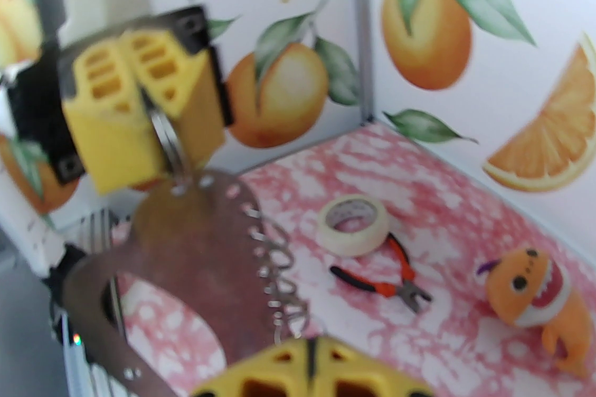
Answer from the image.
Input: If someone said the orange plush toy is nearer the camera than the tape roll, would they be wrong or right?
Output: right
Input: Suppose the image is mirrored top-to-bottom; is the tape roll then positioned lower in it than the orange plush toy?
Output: yes
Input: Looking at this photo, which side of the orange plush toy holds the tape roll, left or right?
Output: left
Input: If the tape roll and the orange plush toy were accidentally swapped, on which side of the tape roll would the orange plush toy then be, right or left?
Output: left
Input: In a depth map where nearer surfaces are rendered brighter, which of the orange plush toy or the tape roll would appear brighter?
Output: the orange plush toy
